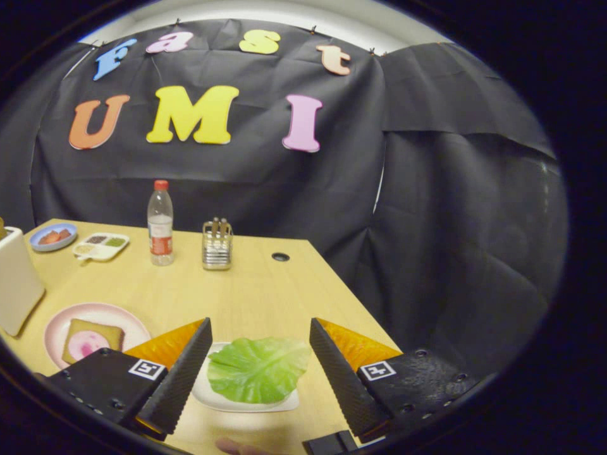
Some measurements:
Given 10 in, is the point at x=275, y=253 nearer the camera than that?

no

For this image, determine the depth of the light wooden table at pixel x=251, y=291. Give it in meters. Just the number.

0.414

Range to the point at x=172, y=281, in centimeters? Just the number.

36.4

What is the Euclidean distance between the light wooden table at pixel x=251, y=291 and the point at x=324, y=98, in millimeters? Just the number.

920

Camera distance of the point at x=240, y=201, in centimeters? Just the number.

80.3

